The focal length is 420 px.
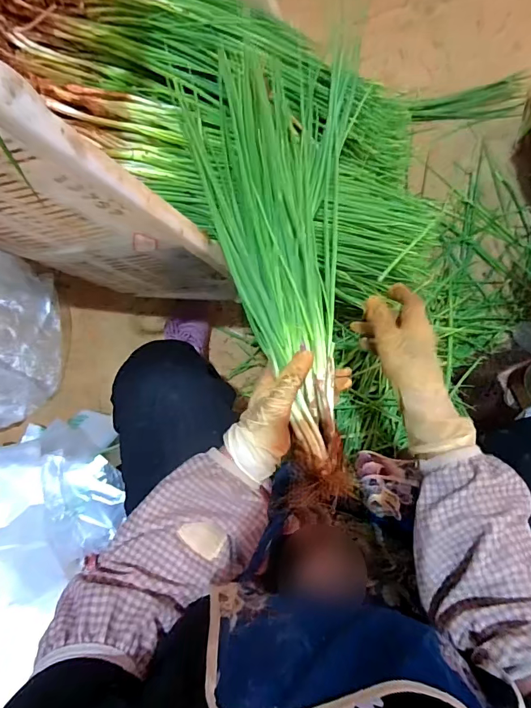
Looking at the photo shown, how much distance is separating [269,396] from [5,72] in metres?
0.313

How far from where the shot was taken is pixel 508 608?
305 mm

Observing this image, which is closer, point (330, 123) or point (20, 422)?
point (330, 123)

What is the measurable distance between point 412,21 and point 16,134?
109.0 centimetres

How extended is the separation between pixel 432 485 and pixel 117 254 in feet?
1.518

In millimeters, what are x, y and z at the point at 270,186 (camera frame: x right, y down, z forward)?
(5, -191, 476)

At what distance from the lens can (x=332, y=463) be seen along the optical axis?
441mm

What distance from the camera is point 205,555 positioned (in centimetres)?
38.0

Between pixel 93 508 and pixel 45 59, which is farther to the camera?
pixel 93 508

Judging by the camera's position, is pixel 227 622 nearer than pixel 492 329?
Yes

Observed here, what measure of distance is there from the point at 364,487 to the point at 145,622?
0.341m

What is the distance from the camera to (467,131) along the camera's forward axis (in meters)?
0.948

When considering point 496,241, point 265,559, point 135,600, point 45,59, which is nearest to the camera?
point 135,600

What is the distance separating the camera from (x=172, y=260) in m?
0.577

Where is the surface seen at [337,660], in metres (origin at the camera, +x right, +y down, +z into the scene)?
(0.045, 0.193, 0.265)

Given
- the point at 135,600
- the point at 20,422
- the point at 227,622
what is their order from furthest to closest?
the point at 20,422 → the point at 135,600 → the point at 227,622

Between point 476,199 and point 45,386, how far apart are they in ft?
3.253

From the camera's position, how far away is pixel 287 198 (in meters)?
0.481

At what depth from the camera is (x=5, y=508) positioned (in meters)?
0.620

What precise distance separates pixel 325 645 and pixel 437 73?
1.149 meters

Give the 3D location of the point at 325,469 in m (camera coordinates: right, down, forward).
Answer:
(0.062, 0.120, 0.433)

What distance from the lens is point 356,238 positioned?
1.761 feet

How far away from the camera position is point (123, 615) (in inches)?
12.16
